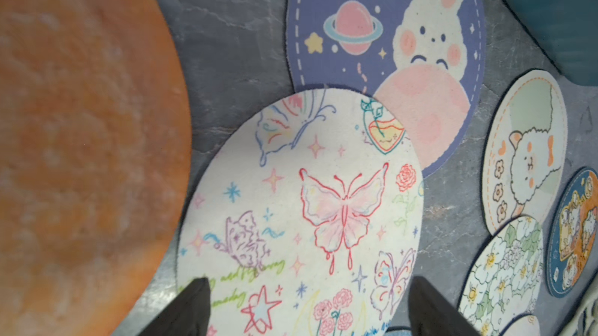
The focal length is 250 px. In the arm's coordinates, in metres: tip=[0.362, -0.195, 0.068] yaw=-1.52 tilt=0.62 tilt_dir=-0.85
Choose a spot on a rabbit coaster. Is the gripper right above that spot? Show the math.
Rabbit coaster: pixel (388, 26)
Where the gripper would land: (257, 239)
Gap right in the image ≈ 0.087 m
Gap up in the image ≈ 0.117 m
Image right, in the arm's axes = (cos(yaw), sin(yaw)) = (cos(-1.52), sin(-1.52)) = (0.051, -0.999)
Image up, in the arm's axes = (-sin(yaw), cos(yaw)) = (0.999, 0.051)
Move = gap right * image right + gap up * image up = 0.087 * (0.051, -0.999) + 0.117 * (0.999, 0.051) = (0.121, -0.081) m
Goal = tip + move = (0.362, -0.195) + (0.121, -0.081) = (0.483, -0.276) m
Distance to move = sqrt(0.121^2 + (-0.081)^2) = 0.146 m
Lined up (within 0.02 m)? 0.146 >= 0.02, so no
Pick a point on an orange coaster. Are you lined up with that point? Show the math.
Orange coaster: pixel (56, 161)
Where the gripper would land: (257, 239)
Gap right in the image ≈ -0.077 m
Gap up in the image ≈ 0.047 m
Image right, in the arm's axes = (cos(yaw), sin(yaw)) = (cos(-1.52), sin(-1.52)) = (0.051, -0.999)
Image up, in the arm's axes = (-sin(yaw), cos(yaw)) = (0.999, 0.051)
Move = gap right * image right + gap up * image up = -0.077 * (0.051, -0.999) + 0.047 * (0.999, 0.051) = (0.043, 0.079) m
Goal = tip + move = (0.362, -0.195) + (0.043, 0.079) = (0.405, -0.116) m
Distance to move = sqrt(0.043^2 + 0.079^2) = 0.090 m
Lined up (within 0.02 m)? 0.090 >= 0.02, so no
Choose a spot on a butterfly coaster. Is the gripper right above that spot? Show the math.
Butterfly coaster: pixel (302, 219)
Where the gripper would land: (257, 239)
Gap right in the image ≈ 0.027 m
Gap up in the image ≈ 0.006 m
Image right, in the arm's axes = (cos(yaw), sin(yaw)) = (cos(-1.52), sin(-1.52)) = (0.051, -0.999)
Image up, in the arm's axes = (-sin(yaw), cos(yaw)) = (0.999, 0.051)
Move = gap right * image right + gap up * image up = 0.027 * (0.051, -0.999) + 0.006 * (0.999, 0.051) = (0.007, -0.027) m
Goal = tip + move = (0.362, -0.195) + (0.007, -0.027) = (0.369, -0.222) m
Distance to move = sqrt(0.007^2 + (-0.027)^2) = 0.028 m
Lined up (within 0.02 m)? 0.028 >= 0.02, so no
